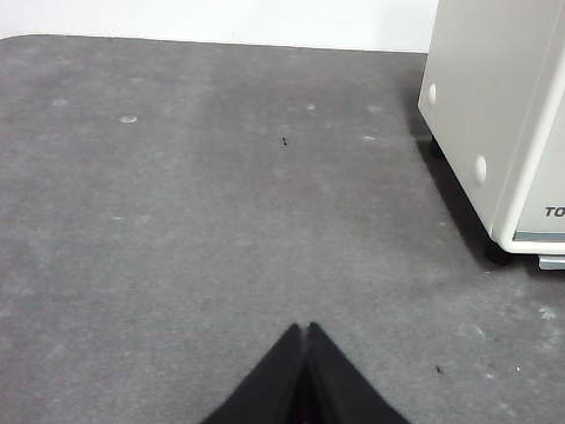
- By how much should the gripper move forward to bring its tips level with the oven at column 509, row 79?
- 19.7 centimeters
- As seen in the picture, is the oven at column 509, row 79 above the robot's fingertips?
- yes
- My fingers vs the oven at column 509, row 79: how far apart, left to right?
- 11.1 centimeters to the right
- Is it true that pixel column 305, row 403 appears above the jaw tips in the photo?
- no
